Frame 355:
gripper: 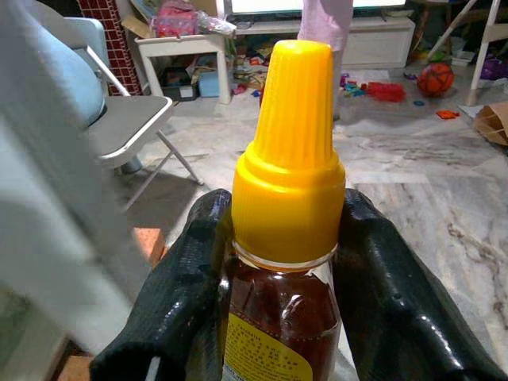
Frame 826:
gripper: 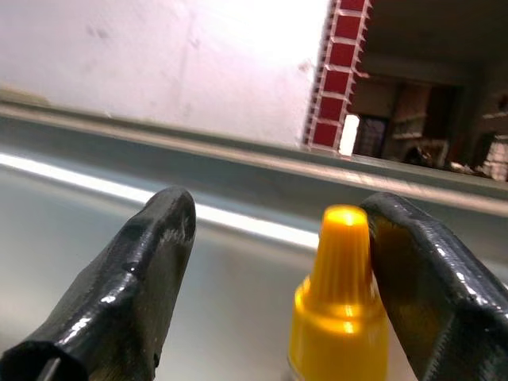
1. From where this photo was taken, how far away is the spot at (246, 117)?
74.0 centimetres
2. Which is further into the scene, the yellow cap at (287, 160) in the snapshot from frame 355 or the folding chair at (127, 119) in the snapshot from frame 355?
The folding chair
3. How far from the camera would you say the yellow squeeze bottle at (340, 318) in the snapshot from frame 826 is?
8.2 centimetres
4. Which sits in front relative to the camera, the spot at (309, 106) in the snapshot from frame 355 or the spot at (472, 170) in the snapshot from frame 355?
The spot at (309, 106) in the snapshot from frame 355
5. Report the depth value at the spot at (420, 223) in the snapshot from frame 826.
7.3 centimetres
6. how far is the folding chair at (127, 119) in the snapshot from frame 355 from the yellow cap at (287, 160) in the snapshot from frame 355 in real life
100.2 centimetres
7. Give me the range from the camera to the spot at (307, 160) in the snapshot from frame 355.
6.4 centimetres
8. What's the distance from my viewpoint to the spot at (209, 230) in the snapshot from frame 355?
7.0 centimetres
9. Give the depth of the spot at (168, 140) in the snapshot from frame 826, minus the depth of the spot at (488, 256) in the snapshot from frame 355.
-75.5 centimetres
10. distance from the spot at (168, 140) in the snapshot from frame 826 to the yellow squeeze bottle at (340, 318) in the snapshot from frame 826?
15.9 centimetres
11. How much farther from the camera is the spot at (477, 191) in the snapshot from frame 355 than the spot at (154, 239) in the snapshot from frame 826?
110.2 centimetres
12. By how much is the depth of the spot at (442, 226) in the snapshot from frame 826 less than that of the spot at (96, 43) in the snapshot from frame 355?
105.3 centimetres
